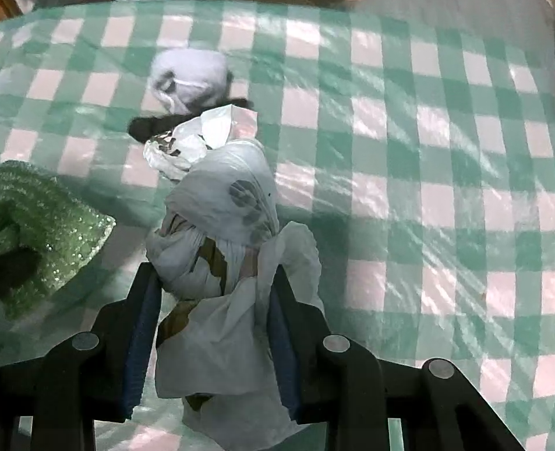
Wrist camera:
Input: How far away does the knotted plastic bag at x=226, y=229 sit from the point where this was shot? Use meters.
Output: Looks like 0.107 m.
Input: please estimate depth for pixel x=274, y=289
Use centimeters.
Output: Roughly 10.1 cm from the viewpoint.
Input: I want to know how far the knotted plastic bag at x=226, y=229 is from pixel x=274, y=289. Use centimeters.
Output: 2.3 cm or so.
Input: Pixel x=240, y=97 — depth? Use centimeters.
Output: It's about 28.1 cm away.
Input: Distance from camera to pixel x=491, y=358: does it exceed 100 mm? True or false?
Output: true
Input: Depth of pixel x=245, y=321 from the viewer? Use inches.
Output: Pixel x=245, y=321 sits about 3.8 in away.
